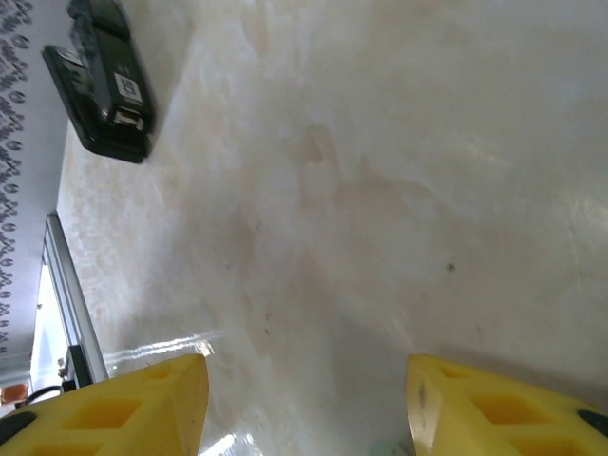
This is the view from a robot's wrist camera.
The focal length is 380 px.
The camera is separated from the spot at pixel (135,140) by 23.5 centimetres.
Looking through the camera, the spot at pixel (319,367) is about 12.9 centimetres away.
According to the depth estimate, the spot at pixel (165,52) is 22.0 centimetres from the camera.
